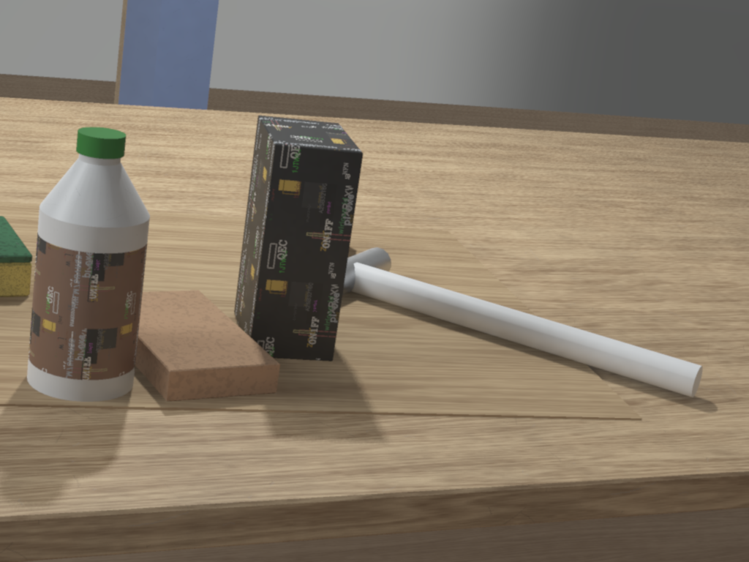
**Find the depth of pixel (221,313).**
It's roughly 100.5 cm from the lens.

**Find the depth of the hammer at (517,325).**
It's roughly 108.9 cm from the lens.

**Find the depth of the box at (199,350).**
It's roughly 93.0 cm from the lens.

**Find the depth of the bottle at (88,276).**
It's roughly 85.1 cm from the lens.

